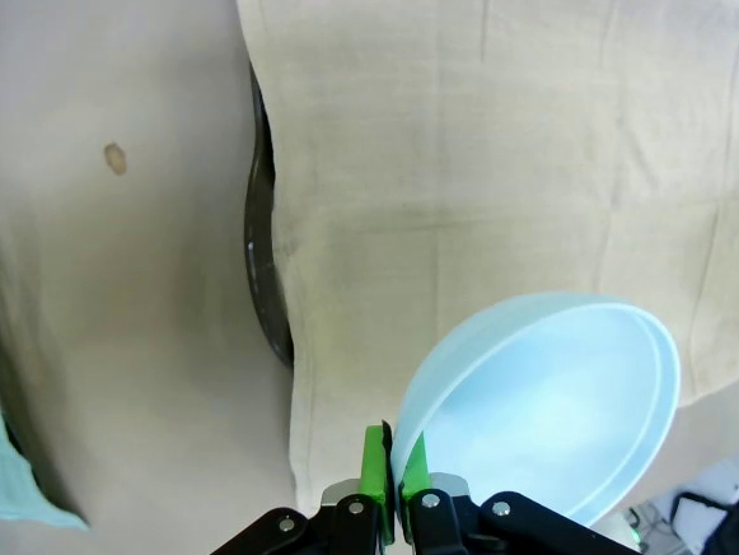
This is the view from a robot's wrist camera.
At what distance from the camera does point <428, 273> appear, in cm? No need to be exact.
24
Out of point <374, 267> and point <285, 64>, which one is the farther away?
point <374, 267>
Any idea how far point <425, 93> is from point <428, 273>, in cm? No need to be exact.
9
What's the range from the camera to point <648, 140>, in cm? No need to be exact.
25
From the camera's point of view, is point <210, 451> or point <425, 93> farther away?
point <210, 451>
